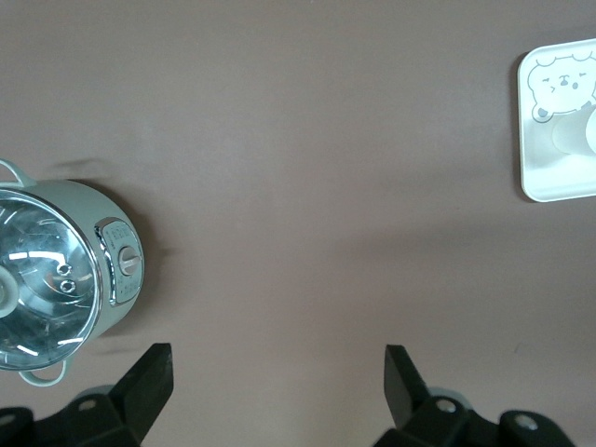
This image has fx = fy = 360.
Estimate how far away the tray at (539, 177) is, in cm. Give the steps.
Real size ≈ 22.2 cm
Opposite edges: (556, 45), (556, 200)
Size in pixels = 200 - 45 = 155 px
Depth = focal length × real size / size in pixels = 360 × 22.2 / 155 = 51.6 cm
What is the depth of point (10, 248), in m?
0.52
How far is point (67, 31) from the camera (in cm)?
53.0
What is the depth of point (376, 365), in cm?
59.9
